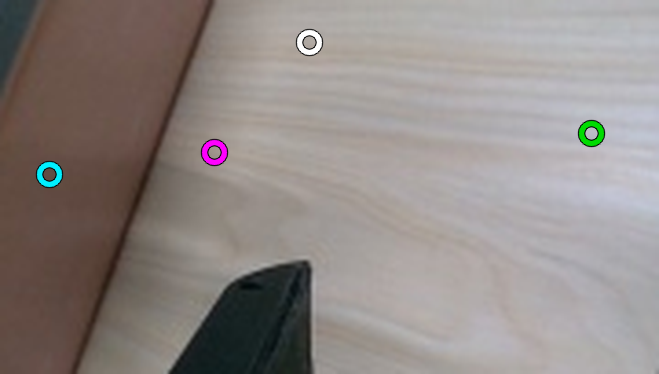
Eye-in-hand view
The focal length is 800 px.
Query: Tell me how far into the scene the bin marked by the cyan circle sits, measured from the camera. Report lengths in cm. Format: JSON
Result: {"value_cm": 34.5}
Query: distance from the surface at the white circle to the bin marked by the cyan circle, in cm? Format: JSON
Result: {"value_cm": 12.1}
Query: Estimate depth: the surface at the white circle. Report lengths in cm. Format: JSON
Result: {"value_cm": 33.0}
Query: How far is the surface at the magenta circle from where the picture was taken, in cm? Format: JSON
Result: {"value_cm": 35.0}
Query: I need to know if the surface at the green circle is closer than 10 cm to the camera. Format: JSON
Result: {"value": false}
